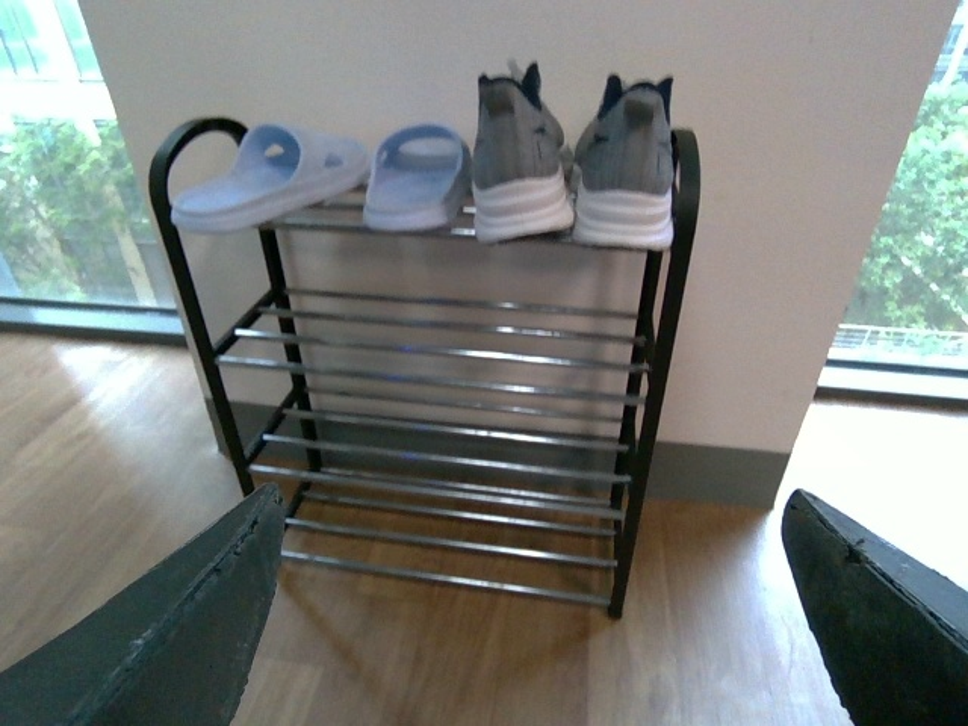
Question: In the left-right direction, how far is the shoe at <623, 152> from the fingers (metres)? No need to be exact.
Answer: right by 0.10

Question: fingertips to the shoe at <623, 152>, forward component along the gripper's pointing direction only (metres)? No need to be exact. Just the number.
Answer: 0.41

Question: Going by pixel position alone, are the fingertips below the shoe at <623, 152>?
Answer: yes

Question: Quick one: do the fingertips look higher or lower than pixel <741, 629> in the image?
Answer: higher

